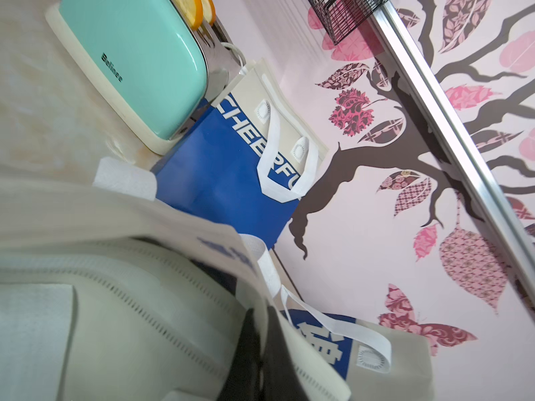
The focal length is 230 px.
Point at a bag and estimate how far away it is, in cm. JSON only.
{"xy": [237, 174], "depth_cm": 31.5}
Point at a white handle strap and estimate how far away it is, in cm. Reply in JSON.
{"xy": [272, 189], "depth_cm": 33.4}
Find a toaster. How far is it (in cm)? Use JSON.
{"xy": [158, 69], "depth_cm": 34.0}
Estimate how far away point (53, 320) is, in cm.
11.6
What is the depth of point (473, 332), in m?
0.459
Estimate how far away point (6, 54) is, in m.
0.307
